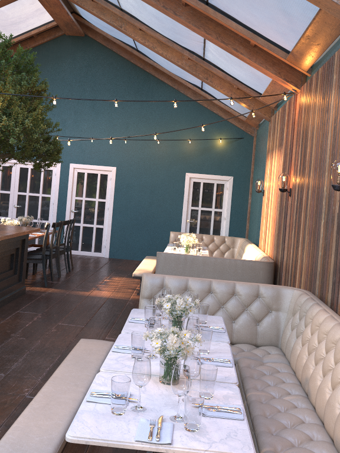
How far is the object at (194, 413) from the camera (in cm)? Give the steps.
Endpoints: (195, 390), (189, 431)
Real size ≈ 18.4 cm
Size in pixels = sqrt((195 - 189)^2 + (431 - 390)^2) = 41 px
Focal length ≈ 520 px
Depth = focal length * real size / size in pixels = 520 * 18.4 / 41 = 233.4 cm
